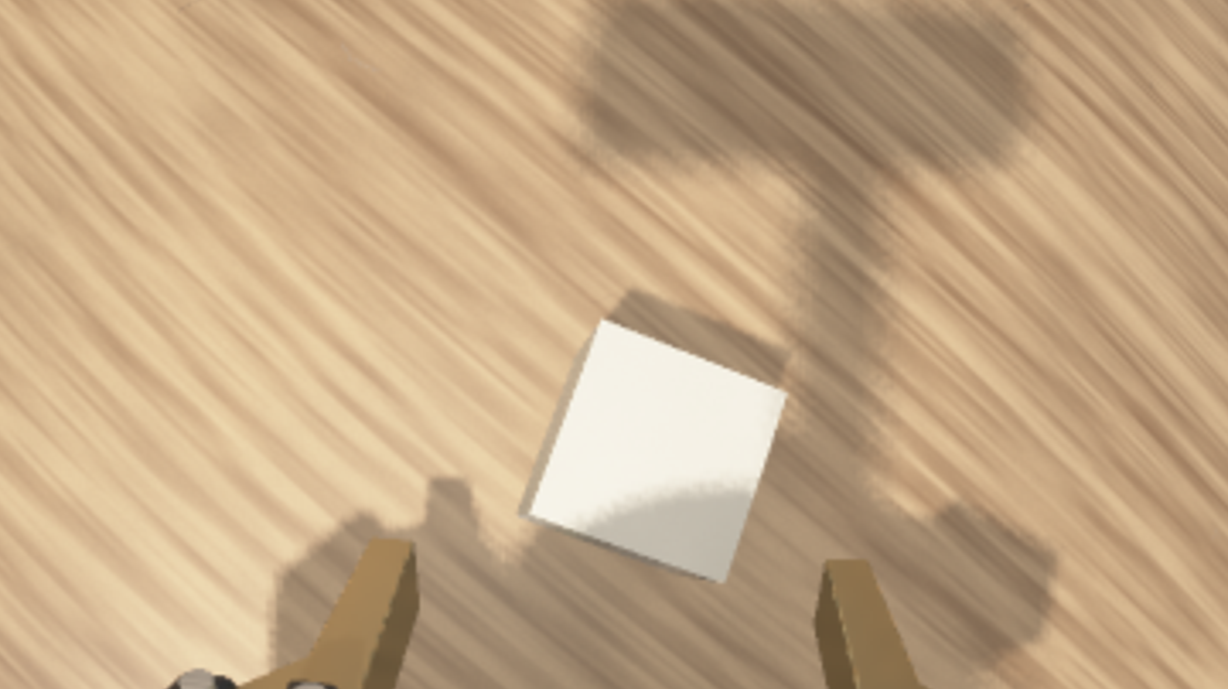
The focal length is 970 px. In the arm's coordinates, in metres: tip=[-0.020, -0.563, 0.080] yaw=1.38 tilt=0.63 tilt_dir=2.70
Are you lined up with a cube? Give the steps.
Cube: at (653, 455)
Going straight down, the gripper lands at: (588, 577)
Error right in the image ≈ 0.005 m
Error up in the image ≈ 0.021 m
Image right, in the arm's axes = (cos(yaw), sin(yaw)) = (cos(1.38), sin(1.38)) = (0.190, 0.982)
Image up, in the arm's axes = (-sin(yaw), cos(yaw)) = (-0.982, 0.190)
Move = error right * image right + error up * image up = 0.005 * (0.190, 0.982) + 0.021 * (-0.982, 0.190) = (-0.020, 0.009) m
Goal = tip + move = (-0.020, -0.563) + (-0.020, 0.009) = (-0.040, -0.554) m
Distance to move = sqrt((-0.020)^2 + 0.009^2) = 0.022 m
Lined up (within 0.02 m)? 0.022 >= 0.02, so no
